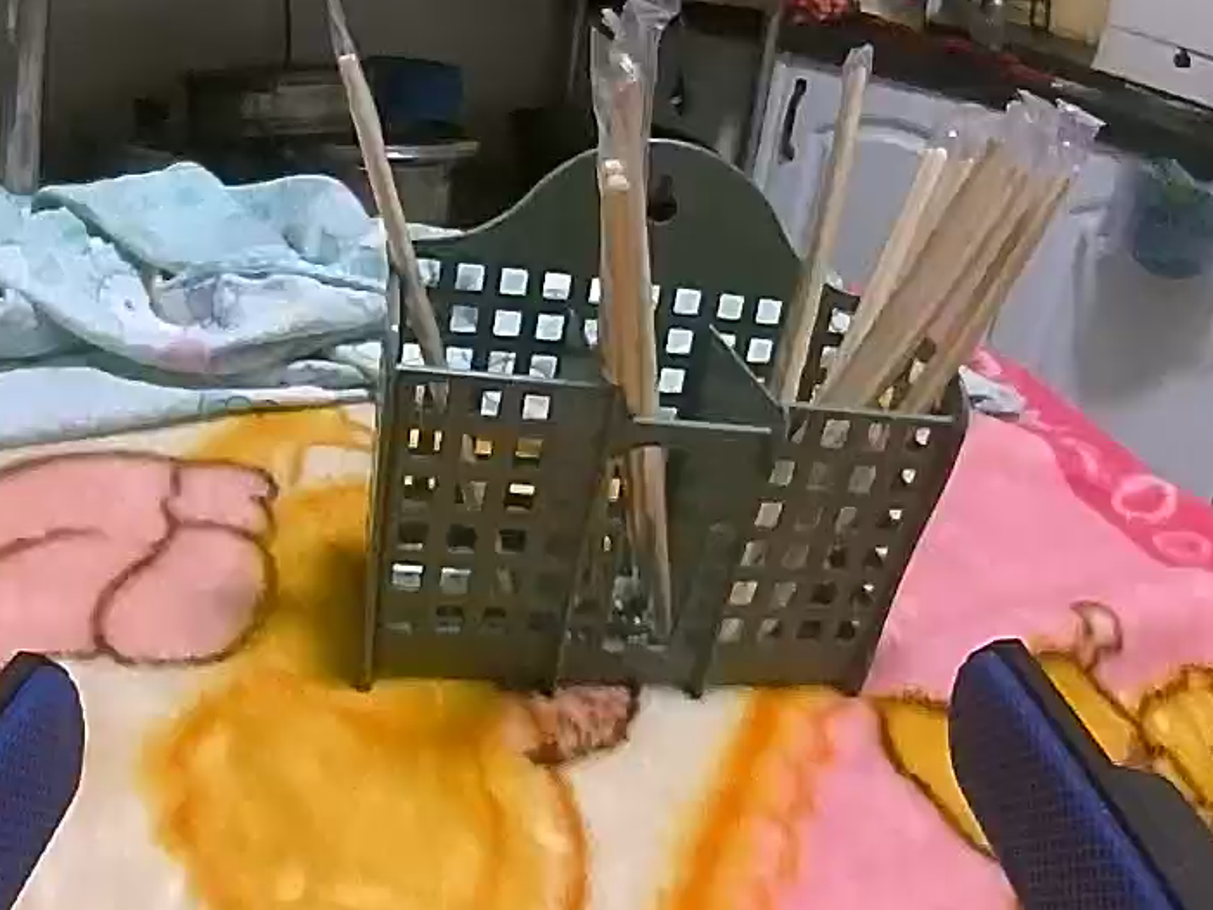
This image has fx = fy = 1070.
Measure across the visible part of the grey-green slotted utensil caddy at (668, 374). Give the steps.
True size: about 17.3 cm
Edge pixels: (659, 682), (675, 145)
Size in the image = sqrt((675 - 659)^2 + (682 - 145)^2) = 537 px
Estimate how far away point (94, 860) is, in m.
0.233
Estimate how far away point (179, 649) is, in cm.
31.4
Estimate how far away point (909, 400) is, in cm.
31.5
